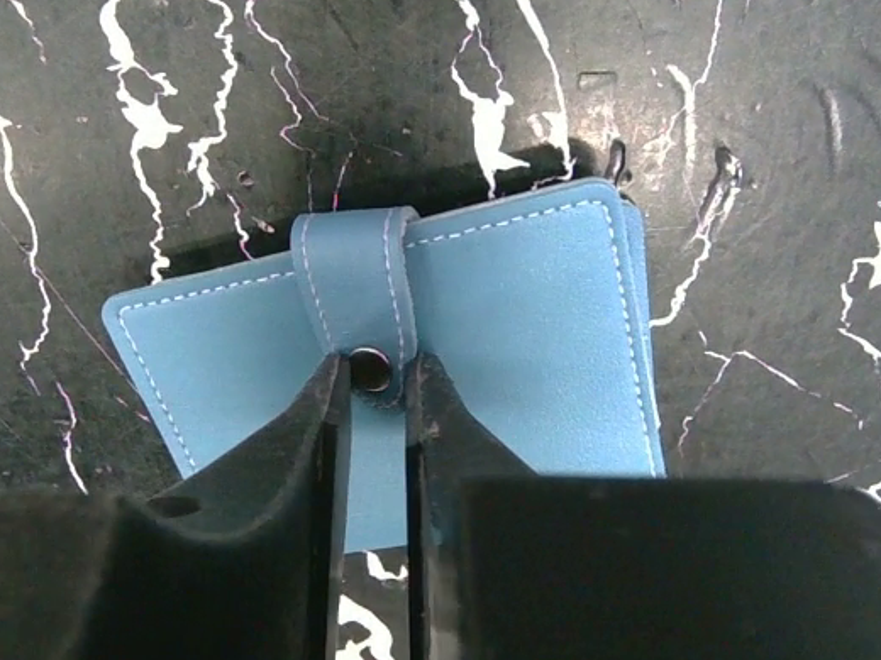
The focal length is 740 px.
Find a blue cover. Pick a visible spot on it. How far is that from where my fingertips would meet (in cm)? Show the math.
Where the fingertips would meet: at (379, 370), depth: about 14.9 cm
Blue cover: at (498, 285), depth: about 13.8 cm
Ahead = object depth - fingertip depth = 13.8 - 14.9 = -1.1 cm
Right of the fingertips: about 2.3 cm
Down from the fingertips: about -1.7 cm
Straight-line distance = sqrt(ahead^2 + right^2 + down^2) = sqrt((-1.1)^2 + 2.3^2 + (-1.7)^2) = 3.1 cm
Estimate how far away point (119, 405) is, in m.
0.17
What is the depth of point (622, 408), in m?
0.15
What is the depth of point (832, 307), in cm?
15.5
